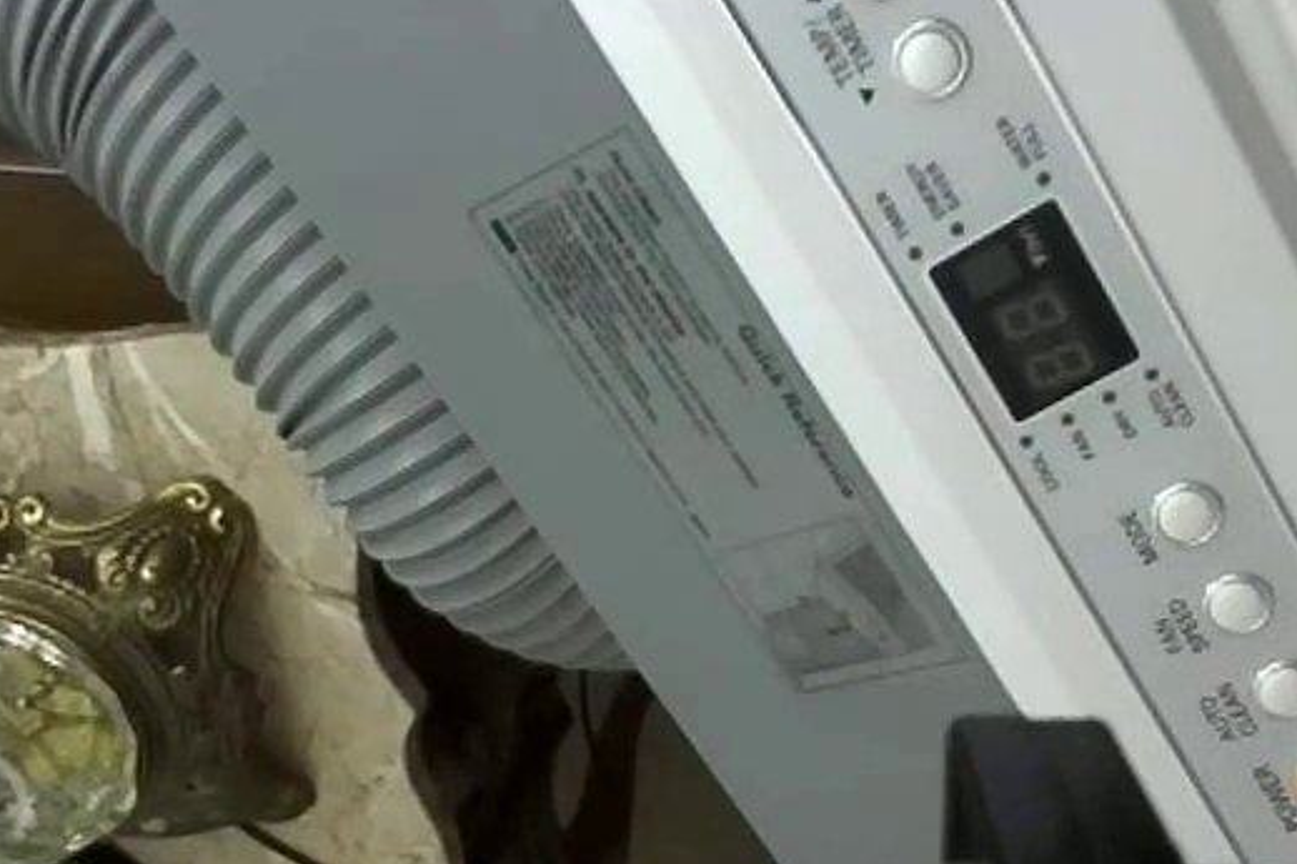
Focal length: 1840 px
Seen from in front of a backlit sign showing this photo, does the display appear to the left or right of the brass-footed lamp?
Right
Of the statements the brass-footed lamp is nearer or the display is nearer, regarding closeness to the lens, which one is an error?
The brass-footed lamp is nearer
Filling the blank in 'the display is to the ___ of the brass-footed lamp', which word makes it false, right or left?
Left
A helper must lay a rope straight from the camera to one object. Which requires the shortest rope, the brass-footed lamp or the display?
The display
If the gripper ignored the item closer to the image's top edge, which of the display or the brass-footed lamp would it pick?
The brass-footed lamp
